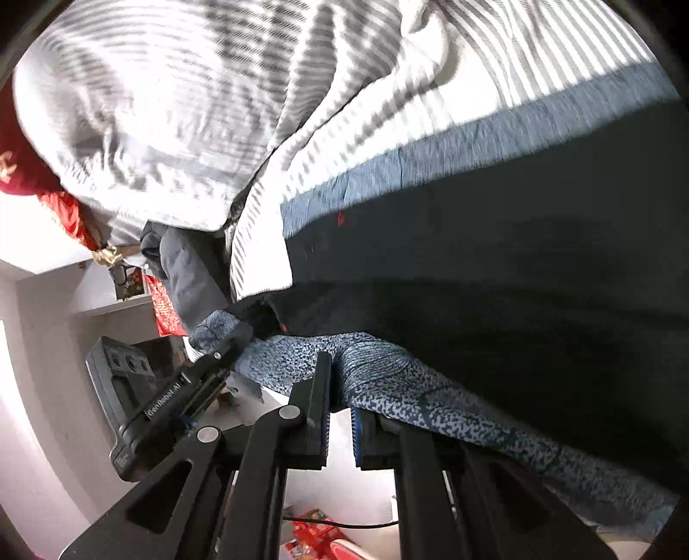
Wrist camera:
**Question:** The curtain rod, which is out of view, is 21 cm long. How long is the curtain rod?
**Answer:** The curtain rod is 21 cm long.

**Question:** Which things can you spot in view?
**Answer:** I can see a black gripper, another black device, a black cloth with blue-grey edging, striped fabric, a dark grey cloth, a cable and some red items.

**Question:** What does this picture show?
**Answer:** A black gripper is at a patterned blue-grey edge of a black cloth, with striped bedding beside it.

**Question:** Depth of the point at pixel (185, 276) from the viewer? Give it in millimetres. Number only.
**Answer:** 626

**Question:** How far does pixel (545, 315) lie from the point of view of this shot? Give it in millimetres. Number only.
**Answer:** 143

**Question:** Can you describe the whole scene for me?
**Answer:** A wide-angle view from a gripper looks over a black cloth with blue-grey edging, lying next to rumpled grey-and-white striped fabric. The gripper's black jaws are at a patterned part of the edging, and another black device is visible on the left. Pale walls and some red items appear in the background.

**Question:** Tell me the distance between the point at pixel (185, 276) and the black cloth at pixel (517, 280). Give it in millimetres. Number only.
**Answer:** 715

